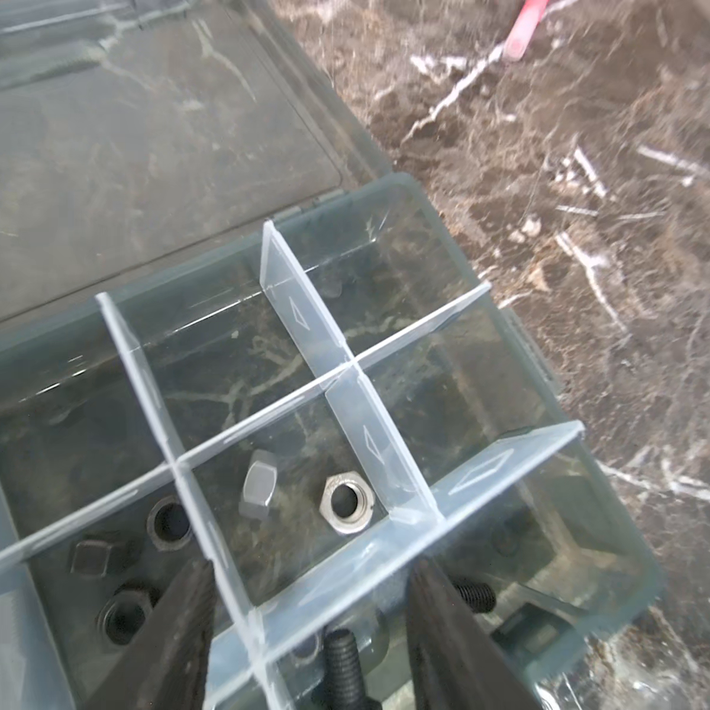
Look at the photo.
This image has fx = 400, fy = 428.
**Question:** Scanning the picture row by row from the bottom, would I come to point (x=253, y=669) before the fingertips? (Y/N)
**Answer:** Y

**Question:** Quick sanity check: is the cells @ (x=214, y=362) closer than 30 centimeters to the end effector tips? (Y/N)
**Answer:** Y

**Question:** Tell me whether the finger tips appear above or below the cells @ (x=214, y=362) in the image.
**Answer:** below

